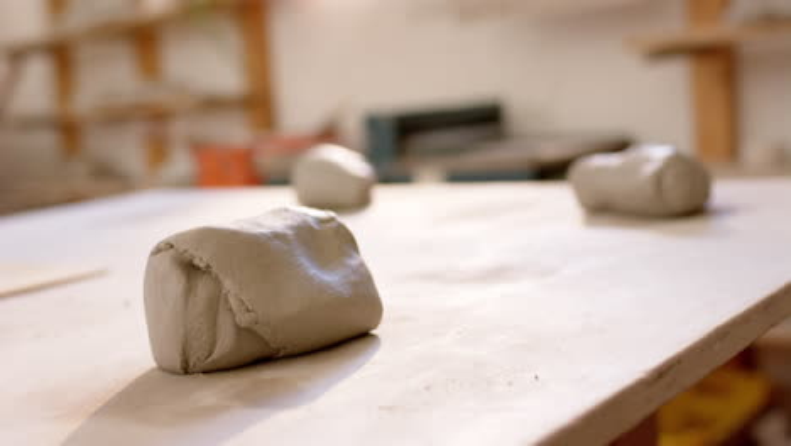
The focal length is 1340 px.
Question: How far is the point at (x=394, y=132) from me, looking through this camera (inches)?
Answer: 129.5

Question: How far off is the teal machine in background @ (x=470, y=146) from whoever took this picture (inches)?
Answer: 132.3

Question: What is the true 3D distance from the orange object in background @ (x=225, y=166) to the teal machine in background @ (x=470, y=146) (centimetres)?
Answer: 65.7

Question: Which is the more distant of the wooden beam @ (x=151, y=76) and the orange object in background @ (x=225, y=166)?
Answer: wooden beam

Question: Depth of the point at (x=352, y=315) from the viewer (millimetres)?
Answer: 1693

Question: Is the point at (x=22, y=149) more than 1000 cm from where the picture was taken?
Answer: Nope.

